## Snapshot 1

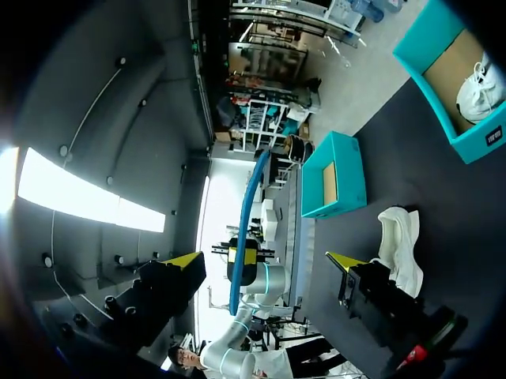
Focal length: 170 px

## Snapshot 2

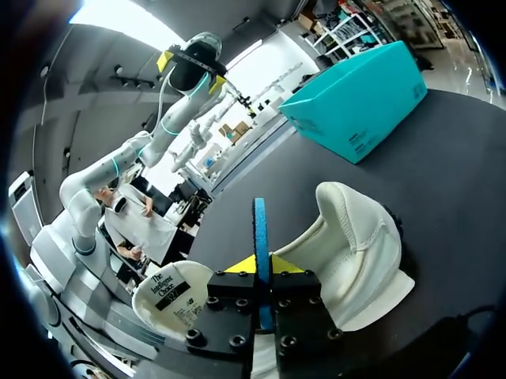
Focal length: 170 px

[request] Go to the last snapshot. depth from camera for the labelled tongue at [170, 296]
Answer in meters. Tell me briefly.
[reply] 0.10 metres or so.
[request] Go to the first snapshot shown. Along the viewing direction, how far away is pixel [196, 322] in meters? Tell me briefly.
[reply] Looks like 3.81 metres.
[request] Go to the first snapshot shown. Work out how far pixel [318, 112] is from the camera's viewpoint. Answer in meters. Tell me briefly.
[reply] Somewhere near 2.98 metres.
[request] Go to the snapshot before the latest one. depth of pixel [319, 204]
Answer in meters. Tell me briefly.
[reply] The depth is 0.89 metres.
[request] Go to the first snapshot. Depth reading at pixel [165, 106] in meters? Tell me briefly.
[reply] Close to 2.89 metres.
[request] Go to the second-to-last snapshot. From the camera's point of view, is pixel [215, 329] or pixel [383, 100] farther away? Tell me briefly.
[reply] Probably pixel [215, 329].
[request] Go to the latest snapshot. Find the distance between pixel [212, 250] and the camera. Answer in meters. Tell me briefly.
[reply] I'd estimate 0.48 metres.
